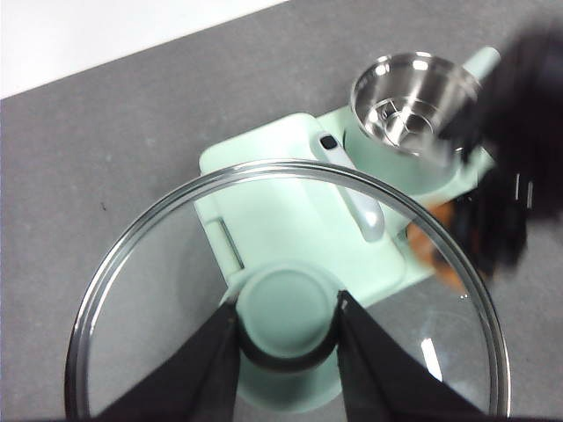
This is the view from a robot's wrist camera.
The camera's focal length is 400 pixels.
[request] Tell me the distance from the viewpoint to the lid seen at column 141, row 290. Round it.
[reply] The depth is 50cm.
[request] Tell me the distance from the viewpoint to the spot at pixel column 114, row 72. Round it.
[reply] The depth is 69cm.
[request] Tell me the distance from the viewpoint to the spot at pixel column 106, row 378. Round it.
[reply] The depth is 46cm.
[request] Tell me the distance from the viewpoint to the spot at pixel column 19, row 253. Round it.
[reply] The depth is 53cm.
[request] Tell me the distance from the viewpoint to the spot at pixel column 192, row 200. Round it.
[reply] The depth is 18cm.
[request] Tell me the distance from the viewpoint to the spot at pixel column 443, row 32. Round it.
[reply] The depth is 72cm.
